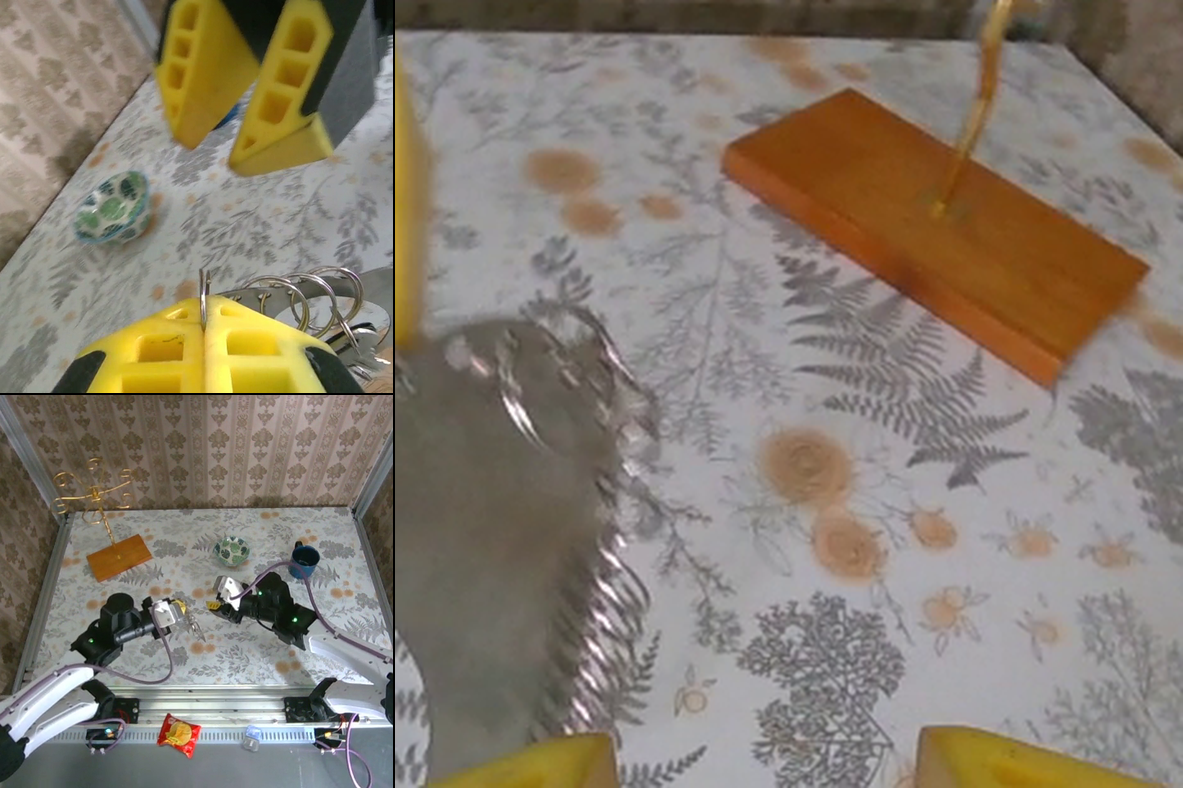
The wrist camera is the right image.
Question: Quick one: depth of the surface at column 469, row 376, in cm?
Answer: About 12.5 centimetres.

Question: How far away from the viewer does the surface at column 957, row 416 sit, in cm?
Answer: About 44.9 centimetres.

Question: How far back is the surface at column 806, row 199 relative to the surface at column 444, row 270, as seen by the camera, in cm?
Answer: About 7.9 centimetres.

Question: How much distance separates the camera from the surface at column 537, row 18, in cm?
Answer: About 68.1 centimetres.

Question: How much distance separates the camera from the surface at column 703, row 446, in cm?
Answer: About 40.0 centimetres.

